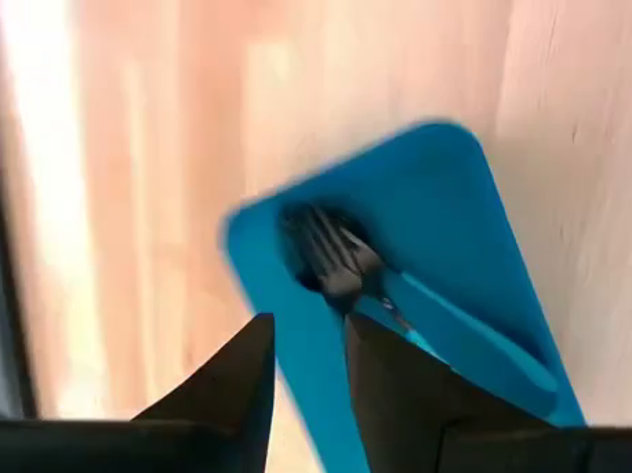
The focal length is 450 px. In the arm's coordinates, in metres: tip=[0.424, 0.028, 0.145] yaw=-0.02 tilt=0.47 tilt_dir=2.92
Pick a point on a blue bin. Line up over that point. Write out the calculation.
Blue bin: pixel (443, 276)
Where the gripper would land: (411, 223)
Error right in the image ~ 0.020 m
Error up in the image ~ -0.029 m
Image right, in the arm's axes = (cos(yaw), sin(yaw)) = (cos(-0.02), sin(-0.02)) = (1.000, -0.020)
Image up, in the arm's axes = (-sin(yaw), cos(yaw)) = (0.020, 1.000)
Move = error right * image right + error up * image up = 0.020 * (1.000, -0.020) + (-0.029) * (0.020, 1.000) = (0.019, -0.029) m
Target = tip + move = (0.424, 0.028) + (0.019, -0.029) = (0.443, -0.001) m
Length of the move = sqrt(0.019**2 + (-0.029)**2) = 0.035 m
Already lined up (within 0.02 m)? 0.035 >= 0.02, so no
